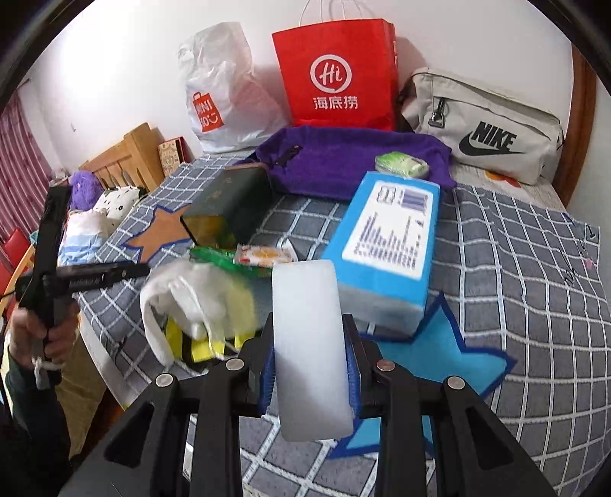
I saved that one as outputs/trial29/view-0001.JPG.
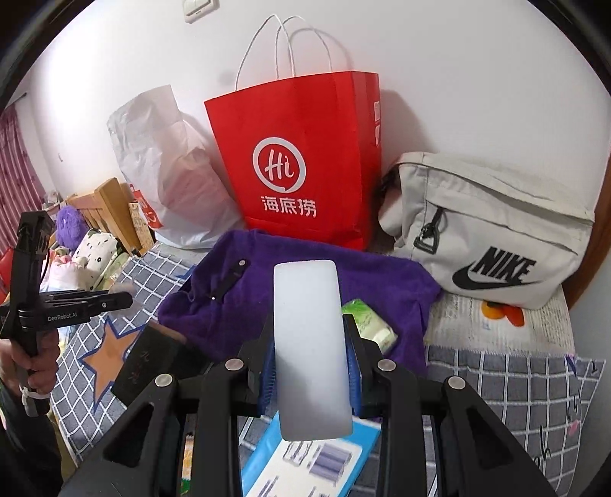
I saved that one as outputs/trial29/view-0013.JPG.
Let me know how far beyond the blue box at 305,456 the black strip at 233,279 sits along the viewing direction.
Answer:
23.6 cm
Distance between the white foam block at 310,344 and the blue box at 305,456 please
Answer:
13.0 cm
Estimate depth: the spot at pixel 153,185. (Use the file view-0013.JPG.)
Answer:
32.4 cm
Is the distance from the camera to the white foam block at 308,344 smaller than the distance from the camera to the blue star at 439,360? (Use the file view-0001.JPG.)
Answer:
yep
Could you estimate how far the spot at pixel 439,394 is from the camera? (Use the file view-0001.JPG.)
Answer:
5.8 cm
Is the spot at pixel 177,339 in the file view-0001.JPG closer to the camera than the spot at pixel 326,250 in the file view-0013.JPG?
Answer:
yep
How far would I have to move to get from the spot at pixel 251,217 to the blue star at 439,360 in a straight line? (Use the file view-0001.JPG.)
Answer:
26.6 cm
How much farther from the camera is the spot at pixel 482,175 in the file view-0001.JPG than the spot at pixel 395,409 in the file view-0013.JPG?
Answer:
28.4 cm
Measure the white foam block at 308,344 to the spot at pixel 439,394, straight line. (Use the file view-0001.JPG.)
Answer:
5.4 cm
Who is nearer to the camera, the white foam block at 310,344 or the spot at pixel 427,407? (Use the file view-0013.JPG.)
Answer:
the spot at pixel 427,407
